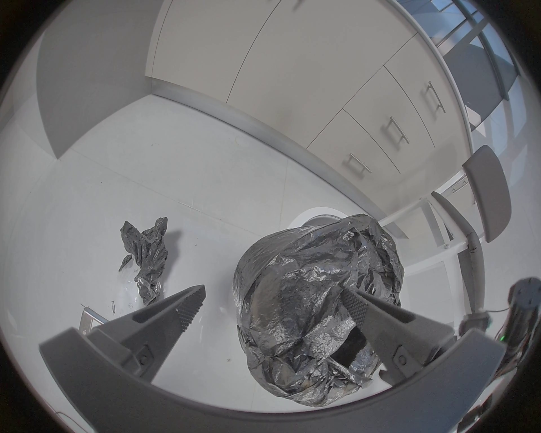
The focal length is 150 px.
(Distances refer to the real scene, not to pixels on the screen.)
| pixel (226, 198) distance from pixel (256, 174) | 16.8 cm |
| pixel (212, 105) range from camera | 50.9 cm |
| measured depth of pixel (322, 209) | 18.8 cm |
| measured depth of pixel (266, 188) | 51.4 cm |
| nearer to lens (pixel (256, 208) / pixel (256, 174)) | pixel (256, 208) |
| pixel (259, 99) depth value | 44.5 cm |
| d(pixel (322, 209), pixel (256, 208)) | 28.5 cm |
